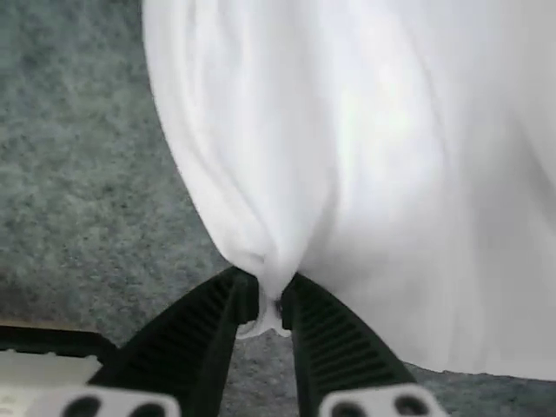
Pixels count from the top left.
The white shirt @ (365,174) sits 9.6 cm from the camera.
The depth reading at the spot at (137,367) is 8.5 cm.
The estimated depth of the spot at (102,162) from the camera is 10.1 cm.
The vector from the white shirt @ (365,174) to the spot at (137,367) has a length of 6.8 cm.
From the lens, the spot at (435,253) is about 10.8 cm away.
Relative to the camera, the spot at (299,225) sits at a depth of 10.3 cm.
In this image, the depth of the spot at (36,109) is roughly 9.5 cm.
